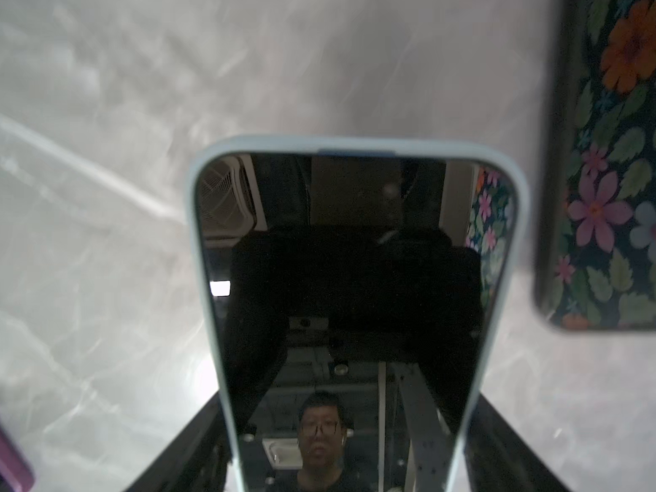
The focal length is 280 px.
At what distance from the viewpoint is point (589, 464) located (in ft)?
0.463

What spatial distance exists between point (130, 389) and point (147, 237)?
0.080 metres

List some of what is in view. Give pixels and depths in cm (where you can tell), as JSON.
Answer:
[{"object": "phone", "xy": [340, 266]}, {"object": "dark-rimmed slab", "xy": [637, 193], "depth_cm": 9.8}]

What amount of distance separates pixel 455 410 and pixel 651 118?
11.4 centimetres

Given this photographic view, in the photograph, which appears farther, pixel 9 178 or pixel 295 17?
pixel 9 178

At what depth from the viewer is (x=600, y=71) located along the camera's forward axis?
3.71 inches

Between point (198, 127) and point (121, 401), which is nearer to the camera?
point (198, 127)

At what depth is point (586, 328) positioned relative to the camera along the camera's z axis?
4.60 inches

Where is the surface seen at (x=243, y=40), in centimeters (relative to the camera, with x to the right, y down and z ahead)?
(-3.3, -7.6, 11.2)

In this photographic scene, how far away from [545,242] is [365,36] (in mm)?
107

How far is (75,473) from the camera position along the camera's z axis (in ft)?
0.570

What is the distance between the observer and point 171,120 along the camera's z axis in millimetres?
122

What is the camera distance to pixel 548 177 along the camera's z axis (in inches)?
4.31

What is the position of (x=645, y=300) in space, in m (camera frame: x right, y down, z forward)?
(0.127, 0.021, 0.108)

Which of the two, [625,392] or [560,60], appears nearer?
[560,60]

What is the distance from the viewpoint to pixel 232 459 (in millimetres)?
88

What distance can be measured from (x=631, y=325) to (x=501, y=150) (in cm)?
8.9

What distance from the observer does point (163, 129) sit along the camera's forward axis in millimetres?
124
